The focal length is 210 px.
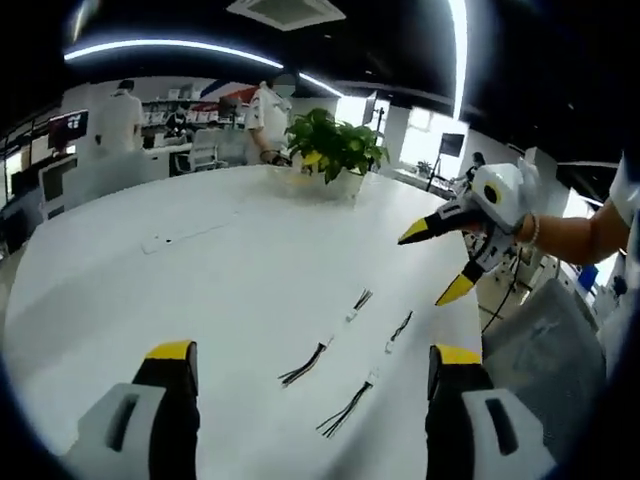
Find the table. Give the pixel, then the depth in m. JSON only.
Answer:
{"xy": [200, 281], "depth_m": 0.282}

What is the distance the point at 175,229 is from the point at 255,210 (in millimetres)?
225

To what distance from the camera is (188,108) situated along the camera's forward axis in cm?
391.0

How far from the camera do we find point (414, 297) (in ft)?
1.103

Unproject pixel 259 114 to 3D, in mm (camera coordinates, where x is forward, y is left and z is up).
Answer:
(1177, 390, 898)

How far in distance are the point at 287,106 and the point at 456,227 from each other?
1582 mm

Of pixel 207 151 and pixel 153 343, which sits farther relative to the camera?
pixel 207 151

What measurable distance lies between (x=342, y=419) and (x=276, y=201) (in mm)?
598

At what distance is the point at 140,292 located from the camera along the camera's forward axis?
0.225 metres

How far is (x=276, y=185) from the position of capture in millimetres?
810

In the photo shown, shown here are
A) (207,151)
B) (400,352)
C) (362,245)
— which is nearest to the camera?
(400,352)

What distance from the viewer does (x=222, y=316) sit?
9.38 inches

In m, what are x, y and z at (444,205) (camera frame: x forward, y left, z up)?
(0.245, -0.171, 0.058)

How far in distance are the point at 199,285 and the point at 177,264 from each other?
0.074 m

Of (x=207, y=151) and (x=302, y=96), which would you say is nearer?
(x=207, y=151)

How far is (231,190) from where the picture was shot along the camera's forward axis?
2.220 feet

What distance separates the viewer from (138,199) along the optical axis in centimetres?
51.2

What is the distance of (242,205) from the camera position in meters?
0.571
